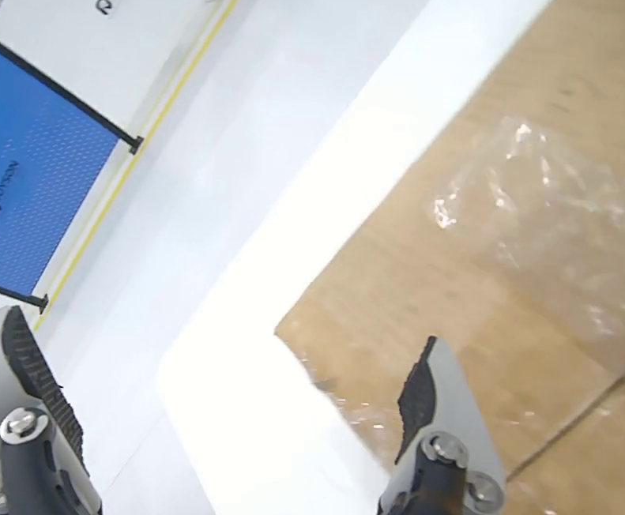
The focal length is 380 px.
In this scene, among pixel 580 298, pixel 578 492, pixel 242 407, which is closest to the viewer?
pixel 578 492

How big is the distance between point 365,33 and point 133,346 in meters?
1.68

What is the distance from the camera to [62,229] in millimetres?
2537

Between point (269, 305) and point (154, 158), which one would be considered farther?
point (154, 158)

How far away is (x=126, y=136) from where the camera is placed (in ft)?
8.45

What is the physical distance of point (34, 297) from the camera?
2526 millimetres

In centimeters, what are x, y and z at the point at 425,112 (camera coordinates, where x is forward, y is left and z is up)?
(44.0, -11.1, 14.5)

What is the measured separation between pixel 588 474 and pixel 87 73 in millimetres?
2950

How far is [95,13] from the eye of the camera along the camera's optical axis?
2.25 meters

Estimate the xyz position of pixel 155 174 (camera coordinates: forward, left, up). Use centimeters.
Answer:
(228.4, 95.3, 52.5)

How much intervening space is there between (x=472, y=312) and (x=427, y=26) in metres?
0.44

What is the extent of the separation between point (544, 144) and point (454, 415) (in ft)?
0.43

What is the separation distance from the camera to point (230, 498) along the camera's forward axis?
1.112 feet

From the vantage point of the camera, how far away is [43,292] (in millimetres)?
2584

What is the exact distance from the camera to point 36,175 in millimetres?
2310

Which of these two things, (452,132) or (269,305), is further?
(269,305)

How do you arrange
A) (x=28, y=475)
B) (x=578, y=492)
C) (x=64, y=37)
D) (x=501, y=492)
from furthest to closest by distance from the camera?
1. (x=64, y=37)
2. (x=578, y=492)
3. (x=501, y=492)
4. (x=28, y=475)

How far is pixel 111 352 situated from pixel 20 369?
200.8 centimetres

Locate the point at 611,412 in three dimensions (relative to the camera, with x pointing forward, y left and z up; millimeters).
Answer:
(127, -92, -48)

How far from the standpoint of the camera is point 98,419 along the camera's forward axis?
1594mm

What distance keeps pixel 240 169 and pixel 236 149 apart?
0.494ft

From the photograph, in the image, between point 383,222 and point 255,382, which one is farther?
point 255,382

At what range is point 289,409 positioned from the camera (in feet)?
1.17
